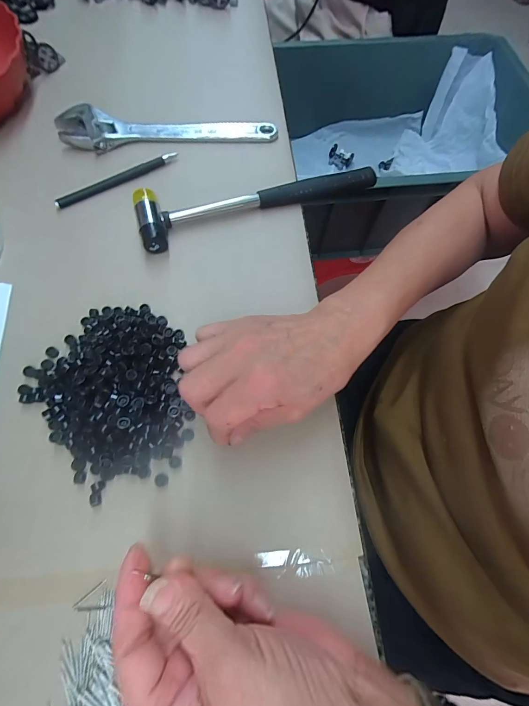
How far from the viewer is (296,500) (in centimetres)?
24.0

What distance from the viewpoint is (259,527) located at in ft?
0.765

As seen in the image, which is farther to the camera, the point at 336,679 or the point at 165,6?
the point at 165,6

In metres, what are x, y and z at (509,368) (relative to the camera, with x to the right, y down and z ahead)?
(0.144, 0.009, 0.191)

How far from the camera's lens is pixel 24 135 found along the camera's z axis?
0.378 metres

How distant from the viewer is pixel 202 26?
49.8cm

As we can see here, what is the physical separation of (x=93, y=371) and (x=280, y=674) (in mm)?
216

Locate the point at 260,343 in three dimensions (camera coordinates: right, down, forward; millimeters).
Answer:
(-3, -6, 209)

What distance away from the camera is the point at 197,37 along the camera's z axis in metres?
0.511

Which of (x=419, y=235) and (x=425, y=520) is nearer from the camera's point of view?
(x=425, y=520)

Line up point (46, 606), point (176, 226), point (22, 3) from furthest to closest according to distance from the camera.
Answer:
point (22, 3)
point (176, 226)
point (46, 606)

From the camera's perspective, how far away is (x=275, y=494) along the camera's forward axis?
242 millimetres

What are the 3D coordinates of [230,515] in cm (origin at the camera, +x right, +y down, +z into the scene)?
(-2.4, 11.8, 23.6)

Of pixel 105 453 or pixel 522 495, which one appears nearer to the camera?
pixel 522 495

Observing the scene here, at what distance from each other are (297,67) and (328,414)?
0.694m

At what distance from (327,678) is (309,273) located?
280 mm

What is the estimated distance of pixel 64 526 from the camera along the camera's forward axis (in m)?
0.227

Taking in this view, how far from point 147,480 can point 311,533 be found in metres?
0.125

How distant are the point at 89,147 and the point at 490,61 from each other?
0.711 meters

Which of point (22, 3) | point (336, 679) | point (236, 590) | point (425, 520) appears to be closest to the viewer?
point (336, 679)

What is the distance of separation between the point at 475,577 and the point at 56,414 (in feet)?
1.104

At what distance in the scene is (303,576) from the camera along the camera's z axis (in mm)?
221

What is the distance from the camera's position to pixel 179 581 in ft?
0.535
